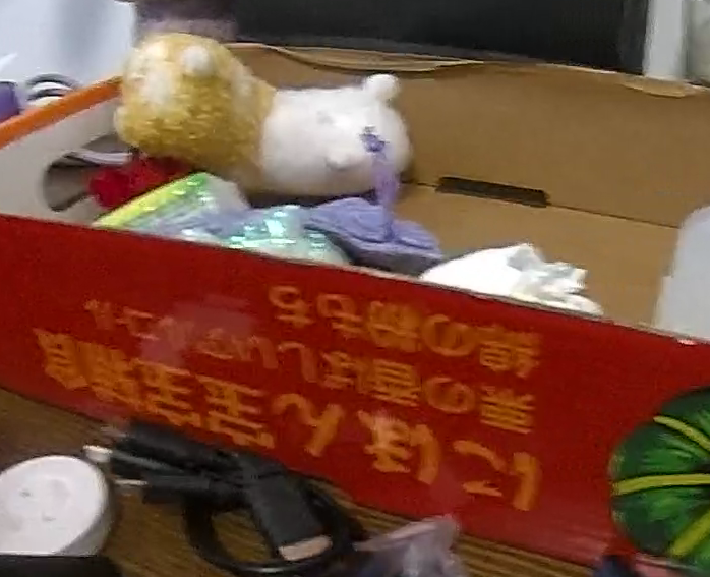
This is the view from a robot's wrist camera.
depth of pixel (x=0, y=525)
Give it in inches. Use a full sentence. The depth at pixel (x=0, y=525) is 7.0 inches.
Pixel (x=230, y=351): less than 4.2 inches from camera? No.
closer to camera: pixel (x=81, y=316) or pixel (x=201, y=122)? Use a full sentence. Comparing pixel (x=81, y=316) and pixel (x=201, y=122), the smaller distance from the camera belongs to pixel (x=81, y=316).
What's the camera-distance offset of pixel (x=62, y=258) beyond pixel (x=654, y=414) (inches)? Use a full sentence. The difference in camera distance, pixel (x=62, y=258) minus pixel (x=654, y=414), is 2.2 inches.
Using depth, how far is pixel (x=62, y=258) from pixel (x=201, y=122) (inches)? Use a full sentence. Taking depth into account, pixel (x=62, y=258) and pixel (x=201, y=122) are 5.2 inches apart.
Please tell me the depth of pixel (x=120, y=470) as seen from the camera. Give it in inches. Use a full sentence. The estimated depth of pixel (x=120, y=470) from the camera is 7.4 inches.
